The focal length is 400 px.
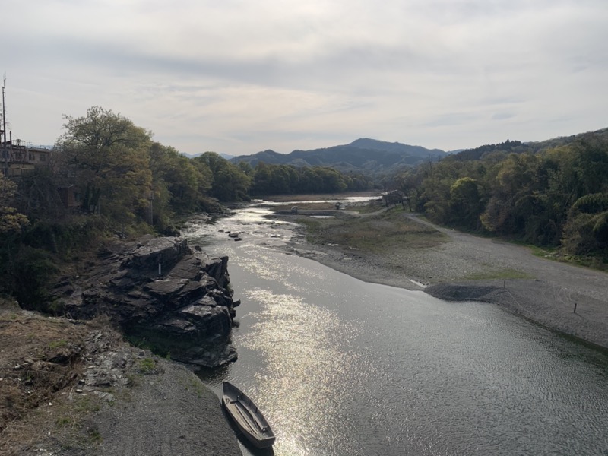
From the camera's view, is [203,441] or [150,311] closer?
[203,441]

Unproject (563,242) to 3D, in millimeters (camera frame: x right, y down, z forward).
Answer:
(38459, 2083, 58625)

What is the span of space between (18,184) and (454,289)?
4922cm

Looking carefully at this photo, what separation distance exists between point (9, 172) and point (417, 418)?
4708 centimetres

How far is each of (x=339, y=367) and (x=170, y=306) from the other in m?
15.3

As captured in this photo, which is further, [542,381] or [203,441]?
[542,381]

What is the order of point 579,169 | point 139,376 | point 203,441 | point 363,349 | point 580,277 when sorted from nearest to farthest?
point 203,441 < point 139,376 < point 363,349 < point 580,277 < point 579,169

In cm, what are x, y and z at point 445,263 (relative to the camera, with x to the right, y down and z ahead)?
(2057, 513, 5741)

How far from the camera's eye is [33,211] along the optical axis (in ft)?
135

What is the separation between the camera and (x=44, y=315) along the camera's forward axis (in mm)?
31781

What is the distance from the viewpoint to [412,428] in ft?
74.0

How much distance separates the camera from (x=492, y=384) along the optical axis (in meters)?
27.2

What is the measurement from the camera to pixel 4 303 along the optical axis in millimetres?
31297

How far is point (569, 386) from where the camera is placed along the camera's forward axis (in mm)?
27031

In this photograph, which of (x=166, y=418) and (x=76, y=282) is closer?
(x=166, y=418)

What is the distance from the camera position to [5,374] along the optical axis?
20.8 meters

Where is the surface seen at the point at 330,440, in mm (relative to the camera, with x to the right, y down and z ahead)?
(1469, 11569, 21547)

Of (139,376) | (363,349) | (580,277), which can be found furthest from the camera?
(580,277)

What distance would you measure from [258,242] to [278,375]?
4807 centimetres

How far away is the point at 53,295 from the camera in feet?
114

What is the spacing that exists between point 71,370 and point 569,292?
1818 inches

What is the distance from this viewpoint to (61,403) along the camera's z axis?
20.3 meters

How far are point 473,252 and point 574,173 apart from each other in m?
19.7
